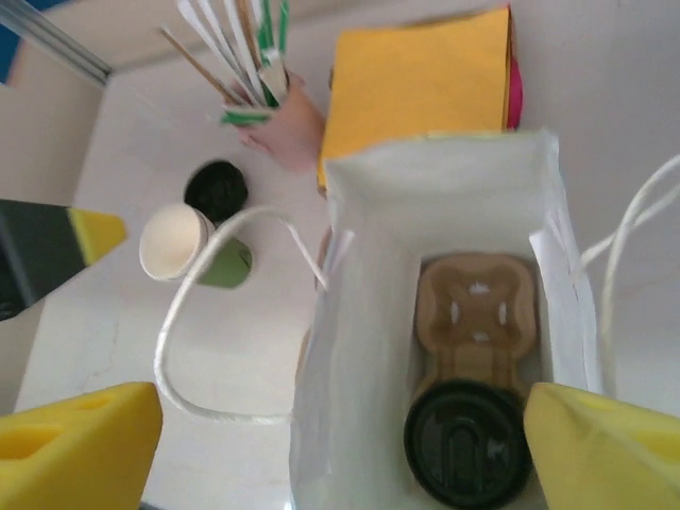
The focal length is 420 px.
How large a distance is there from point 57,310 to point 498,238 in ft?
2.38

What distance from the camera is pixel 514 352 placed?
37.2 centimetres

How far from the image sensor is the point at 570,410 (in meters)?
0.08

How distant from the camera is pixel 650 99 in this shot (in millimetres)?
412

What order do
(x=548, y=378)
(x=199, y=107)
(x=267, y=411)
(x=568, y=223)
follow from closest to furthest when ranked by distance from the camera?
(x=568, y=223), (x=548, y=378), (x=267, y=411), (x=199, y=107)

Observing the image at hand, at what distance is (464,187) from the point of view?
24.9 cm

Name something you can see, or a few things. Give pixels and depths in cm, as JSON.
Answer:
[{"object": "white paper bag", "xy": [361, 319], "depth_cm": 29.3}, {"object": "black-lidded paper coffee cup", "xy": [468, 444], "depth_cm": 28.8}]

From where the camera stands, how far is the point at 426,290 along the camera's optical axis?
411mm

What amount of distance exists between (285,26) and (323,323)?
311 mm

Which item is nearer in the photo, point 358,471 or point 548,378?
point 358,471

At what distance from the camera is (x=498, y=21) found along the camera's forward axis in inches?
17.29

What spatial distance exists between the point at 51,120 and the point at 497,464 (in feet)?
3.05

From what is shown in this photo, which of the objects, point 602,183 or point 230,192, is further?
point 230,192

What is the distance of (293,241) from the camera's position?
544 millimetres

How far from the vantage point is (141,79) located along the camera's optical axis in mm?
792

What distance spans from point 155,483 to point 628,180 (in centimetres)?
65.1

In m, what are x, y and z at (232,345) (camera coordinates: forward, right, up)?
(0.543, -0.138, -0.118)

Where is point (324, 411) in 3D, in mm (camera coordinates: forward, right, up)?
(232, -7, -87)
